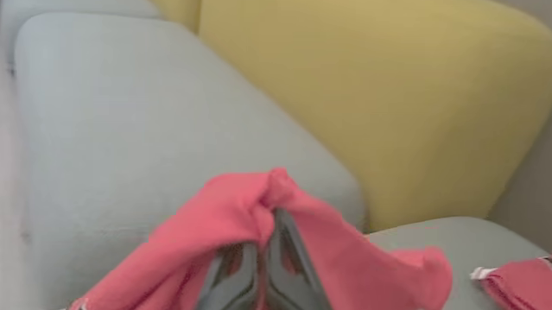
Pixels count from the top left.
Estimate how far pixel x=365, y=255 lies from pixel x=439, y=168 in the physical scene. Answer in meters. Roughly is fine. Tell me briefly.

Best guess: 0.71 m.

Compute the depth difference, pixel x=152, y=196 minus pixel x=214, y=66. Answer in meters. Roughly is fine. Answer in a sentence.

That's about -0.57 m.

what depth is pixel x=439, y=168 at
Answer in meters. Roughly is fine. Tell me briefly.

Around 0.78 m.

